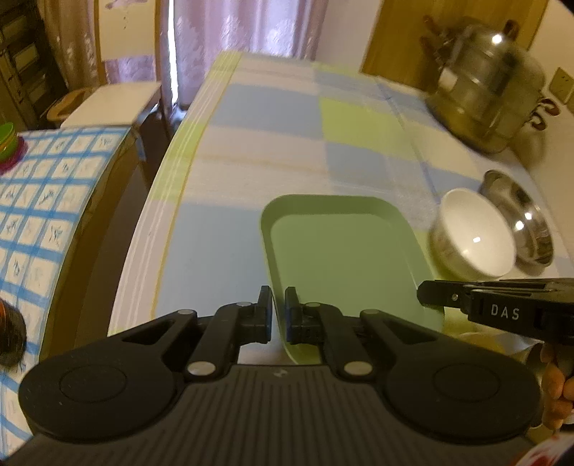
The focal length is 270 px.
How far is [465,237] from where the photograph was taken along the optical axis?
285 millimetres

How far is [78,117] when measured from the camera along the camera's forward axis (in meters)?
0.84

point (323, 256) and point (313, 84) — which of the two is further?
point (313, 84)

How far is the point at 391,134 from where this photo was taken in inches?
16.88

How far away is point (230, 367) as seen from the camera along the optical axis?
0.201 ft

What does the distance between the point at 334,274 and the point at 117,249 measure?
872 millimetres

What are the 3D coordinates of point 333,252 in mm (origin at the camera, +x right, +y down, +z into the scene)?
(40, 20, 198)

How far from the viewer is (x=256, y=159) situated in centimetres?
33.3

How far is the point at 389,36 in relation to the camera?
1.631 feet

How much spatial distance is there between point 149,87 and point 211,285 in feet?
3.95

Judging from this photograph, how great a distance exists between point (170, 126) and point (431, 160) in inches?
56.85

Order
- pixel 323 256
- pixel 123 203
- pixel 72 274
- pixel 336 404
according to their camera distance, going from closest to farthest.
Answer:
pixel 336 404, pixel 323 256, pixel 72 274, pixel 123 203

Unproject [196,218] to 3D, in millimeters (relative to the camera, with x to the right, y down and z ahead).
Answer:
(-86, -9, 269)

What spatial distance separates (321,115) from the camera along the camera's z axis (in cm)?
42.1

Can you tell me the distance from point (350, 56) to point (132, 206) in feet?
3.07

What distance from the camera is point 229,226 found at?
27.0 centimetres

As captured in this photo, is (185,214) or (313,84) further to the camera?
(313,84)

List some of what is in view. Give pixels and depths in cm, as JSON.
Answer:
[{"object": "pale green rectangular plate", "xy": [344, 251], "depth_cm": 20.1}]
